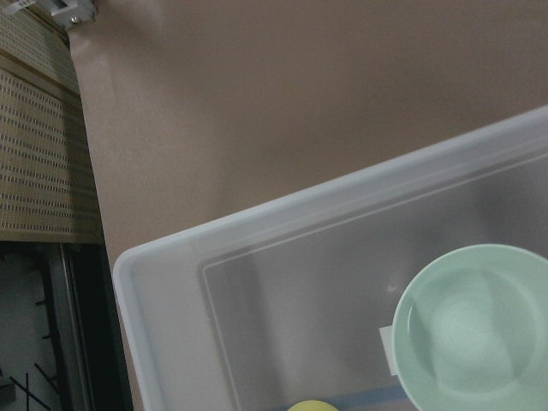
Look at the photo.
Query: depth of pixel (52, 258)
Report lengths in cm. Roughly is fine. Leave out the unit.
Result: 113
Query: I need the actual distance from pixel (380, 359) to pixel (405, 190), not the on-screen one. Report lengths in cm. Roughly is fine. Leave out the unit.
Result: 13
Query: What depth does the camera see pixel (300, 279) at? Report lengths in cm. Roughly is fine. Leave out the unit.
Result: 31
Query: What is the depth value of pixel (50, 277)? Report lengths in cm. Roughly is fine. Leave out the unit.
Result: 113
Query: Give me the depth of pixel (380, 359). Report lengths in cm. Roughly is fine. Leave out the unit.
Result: 29
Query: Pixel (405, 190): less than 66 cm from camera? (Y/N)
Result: Y
